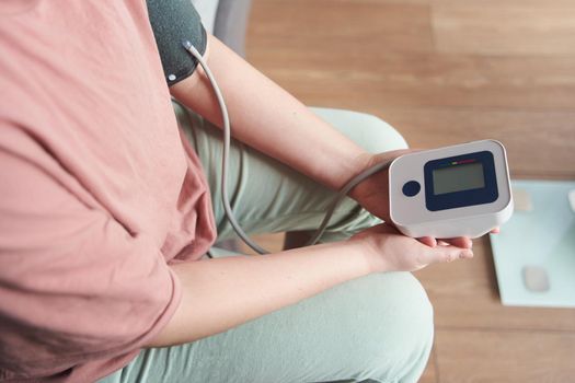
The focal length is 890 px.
[request] Estimate, in the real 3D scene, the distance from the digital display screen @ x=458, y=178 to the spot at pixel x=302, y=160. Report lengths in m. Just the number.
[reply] 0.188
[request] How far is the spot at pixel x=302, y=160 from me, looking through this camera in m? Just the number.
[reply] 1.054
[request] How much distance separates the camera from the digital display screen @ x=458, y=178 in m? Just the number.
[reply] 0.976
[request] Say which is nearer to the lens: the blood pressure monitor @ x=450, y=190 or the spot at pixel x=59, y=36.
[reply] spot at pixel x=59, y=36
[request] What depth would a depth sensor at the camera report for the spot at pixel x=570, y=230 in m? Just the number.
[reply] 1.449
